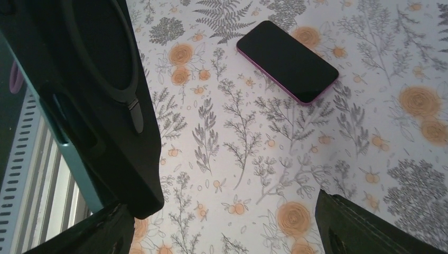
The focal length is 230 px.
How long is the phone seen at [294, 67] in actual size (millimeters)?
145 mm
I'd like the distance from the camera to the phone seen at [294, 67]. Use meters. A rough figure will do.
0.32 m
